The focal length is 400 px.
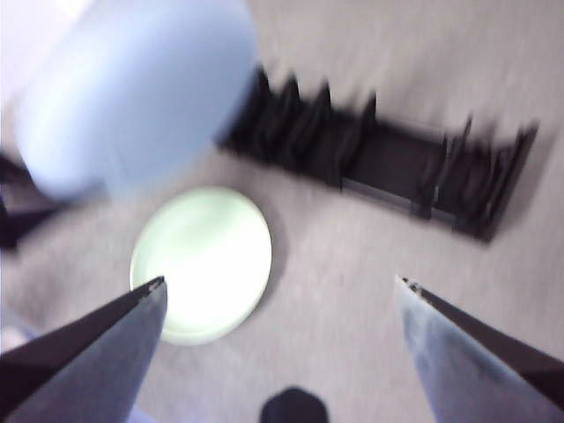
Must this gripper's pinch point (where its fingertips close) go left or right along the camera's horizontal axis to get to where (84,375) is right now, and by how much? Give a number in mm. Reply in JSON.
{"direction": "left", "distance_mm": 28}

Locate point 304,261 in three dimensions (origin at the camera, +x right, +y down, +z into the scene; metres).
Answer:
(0.019, 0.064, 0.500)

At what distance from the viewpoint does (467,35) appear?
553 millimetres

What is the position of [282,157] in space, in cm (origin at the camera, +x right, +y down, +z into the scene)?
(-0.9, -7.2, 53.9)

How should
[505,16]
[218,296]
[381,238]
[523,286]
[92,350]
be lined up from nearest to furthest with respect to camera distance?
[92,350] < [523,286] < [381,238] < [218,296] < [505,16]

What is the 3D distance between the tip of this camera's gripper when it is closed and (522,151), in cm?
36.0

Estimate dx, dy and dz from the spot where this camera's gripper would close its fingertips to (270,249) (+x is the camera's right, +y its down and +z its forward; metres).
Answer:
(-0.023, 0.025, 0.379)

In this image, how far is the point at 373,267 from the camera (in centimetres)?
47.3

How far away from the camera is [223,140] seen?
0.579 metres

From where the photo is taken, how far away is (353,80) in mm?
579

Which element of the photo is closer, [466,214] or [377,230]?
[466,214]

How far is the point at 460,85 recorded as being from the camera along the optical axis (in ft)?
1.730

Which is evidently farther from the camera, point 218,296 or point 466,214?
point 218,296

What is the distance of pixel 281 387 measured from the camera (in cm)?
45.3

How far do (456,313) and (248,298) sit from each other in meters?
0.428

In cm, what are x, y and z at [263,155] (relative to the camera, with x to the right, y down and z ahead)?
(-3.4, -7.5, 54.3)

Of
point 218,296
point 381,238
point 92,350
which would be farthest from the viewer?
point 218,296

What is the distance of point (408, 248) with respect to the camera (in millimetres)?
469

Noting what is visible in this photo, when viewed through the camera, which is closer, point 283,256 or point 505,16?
point 283,256

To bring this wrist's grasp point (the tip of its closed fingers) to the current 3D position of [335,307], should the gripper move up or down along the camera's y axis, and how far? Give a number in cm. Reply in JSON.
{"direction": "down", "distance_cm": 8.9}

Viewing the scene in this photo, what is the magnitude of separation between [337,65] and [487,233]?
33.0cm

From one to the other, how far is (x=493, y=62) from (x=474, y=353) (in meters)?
0.551

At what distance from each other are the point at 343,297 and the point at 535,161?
27.3 cm

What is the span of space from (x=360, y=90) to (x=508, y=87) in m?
0.187

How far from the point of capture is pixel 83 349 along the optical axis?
0.238ft

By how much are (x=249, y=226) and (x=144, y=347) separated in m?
0.440

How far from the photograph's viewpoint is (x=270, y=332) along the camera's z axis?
478mm
